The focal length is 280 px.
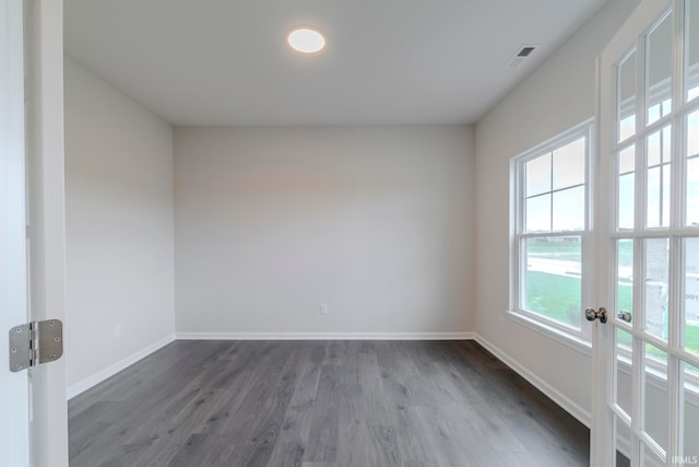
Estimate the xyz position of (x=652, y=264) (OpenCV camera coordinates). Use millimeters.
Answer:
(1053, 106, 977)

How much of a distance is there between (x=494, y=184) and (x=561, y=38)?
137 centimetres

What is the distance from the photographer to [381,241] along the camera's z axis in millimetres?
3537

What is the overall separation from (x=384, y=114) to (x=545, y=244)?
2.10 m

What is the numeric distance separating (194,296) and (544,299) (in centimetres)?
381

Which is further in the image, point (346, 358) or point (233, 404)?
point (346, 358)

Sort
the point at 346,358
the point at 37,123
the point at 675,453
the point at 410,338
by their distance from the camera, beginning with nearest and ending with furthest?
1. the point at 37,123
2. the point at 675,453
3. the point at 346,358
4. the point at 410,338

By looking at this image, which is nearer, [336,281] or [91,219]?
[91,219]

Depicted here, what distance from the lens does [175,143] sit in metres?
3.55

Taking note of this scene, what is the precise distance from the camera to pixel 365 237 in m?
3.54

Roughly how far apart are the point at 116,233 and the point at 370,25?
2.85 metres

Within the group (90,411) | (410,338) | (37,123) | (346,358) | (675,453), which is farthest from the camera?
(410,338)

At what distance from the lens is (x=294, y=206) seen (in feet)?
11.6

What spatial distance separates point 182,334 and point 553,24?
4657mm

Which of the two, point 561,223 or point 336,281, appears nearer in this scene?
point 561,223

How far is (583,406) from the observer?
74.1 inches

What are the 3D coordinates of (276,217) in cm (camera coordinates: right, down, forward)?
(-91, -21, 354)

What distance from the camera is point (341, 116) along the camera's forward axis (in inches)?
129

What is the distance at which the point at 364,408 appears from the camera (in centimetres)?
208

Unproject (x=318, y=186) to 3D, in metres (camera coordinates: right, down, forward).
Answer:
(-0.39, -0.59, 3.54)

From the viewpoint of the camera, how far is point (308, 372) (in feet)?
8.66

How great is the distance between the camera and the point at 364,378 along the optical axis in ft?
8.26

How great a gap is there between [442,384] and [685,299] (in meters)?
1.93
